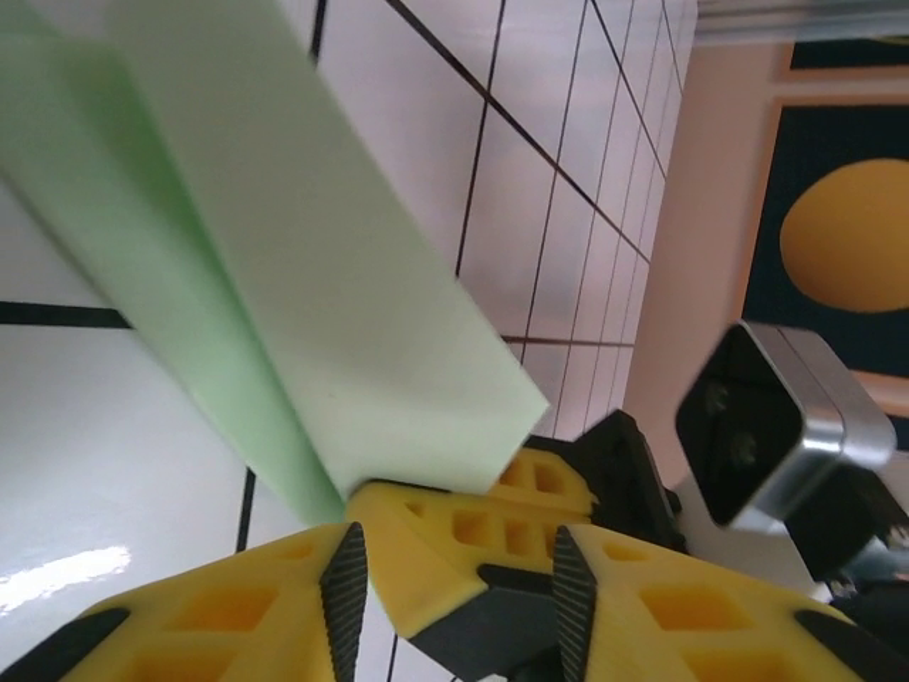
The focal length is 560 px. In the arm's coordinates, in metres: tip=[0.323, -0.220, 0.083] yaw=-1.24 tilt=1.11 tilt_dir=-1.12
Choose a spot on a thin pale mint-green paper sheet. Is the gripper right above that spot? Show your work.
Thin pale mint-green paper sheet: pixel (83, 157)
Where the gripper would land: (164, 444)
Gap right in the picture ≈ -0.005 m
Gap up in the picture ≈ 0.062 m
Picture right, in the arm's axes = (cos(yaw), sin(yaw)) = (cos(-1.24), sin(-1.24)) = (0.325, -0.946)
Picture up, in the arm's axes = (-sin(yaw), cos(yaw)) = (0.946, 0.325)
Move = gap right · picture right + gap up · picture up = -0.005 · (0.325, -0.946) + 0.062 · (0.946, 0.325) = (0.057, 0.025) m
Goal = tip + move = (0.323, -0.220) + (0.057, 0.025) = (0.380, -0.195) m
Distance to move = √(0.057² + 0.025²) = 0.062 m
Lined up (within 0.02 m)? 0.062 ≥ 0.02, so no
